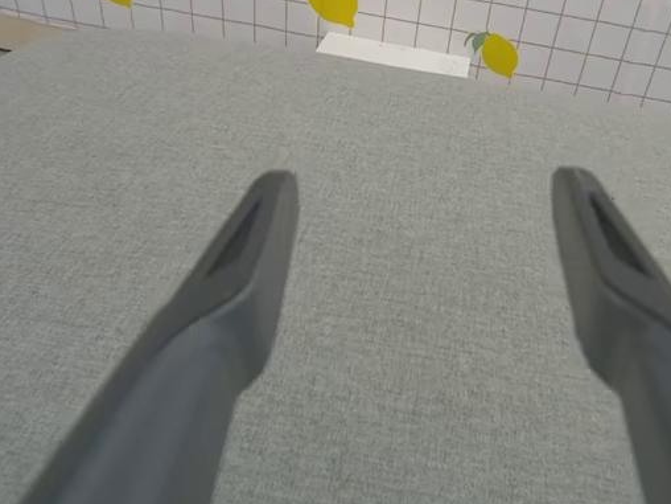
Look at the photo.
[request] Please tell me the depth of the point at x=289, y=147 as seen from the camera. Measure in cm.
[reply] 33.1
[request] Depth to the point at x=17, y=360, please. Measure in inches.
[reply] 9.4
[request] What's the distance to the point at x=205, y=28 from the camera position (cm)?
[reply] 97.9
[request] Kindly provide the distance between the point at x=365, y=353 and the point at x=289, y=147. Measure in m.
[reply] 0.133
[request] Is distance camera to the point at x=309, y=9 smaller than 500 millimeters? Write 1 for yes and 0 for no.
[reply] 0
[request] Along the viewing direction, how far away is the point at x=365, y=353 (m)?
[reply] 0.239
